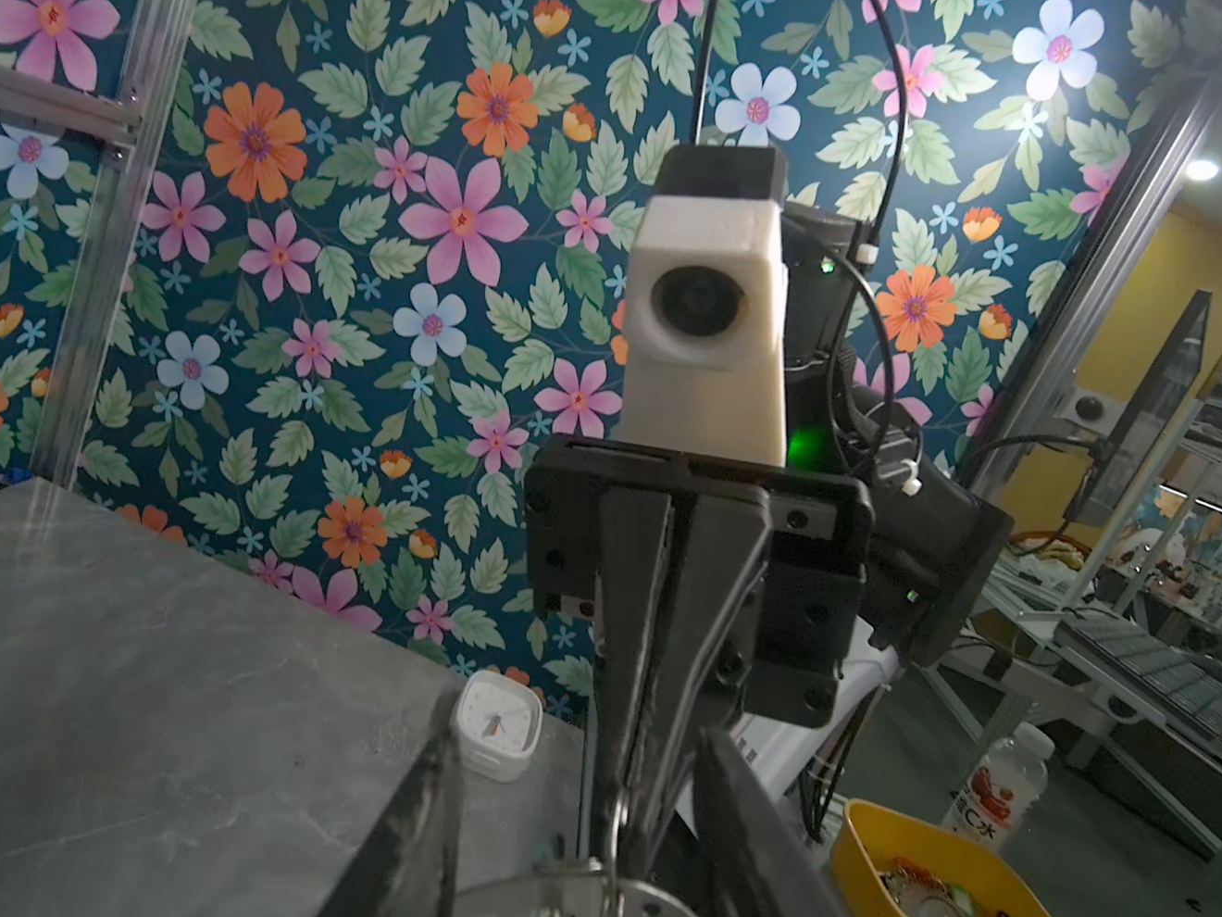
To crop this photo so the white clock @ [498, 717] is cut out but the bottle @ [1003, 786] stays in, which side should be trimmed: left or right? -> left
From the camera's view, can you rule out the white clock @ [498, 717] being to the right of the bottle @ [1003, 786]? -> yes
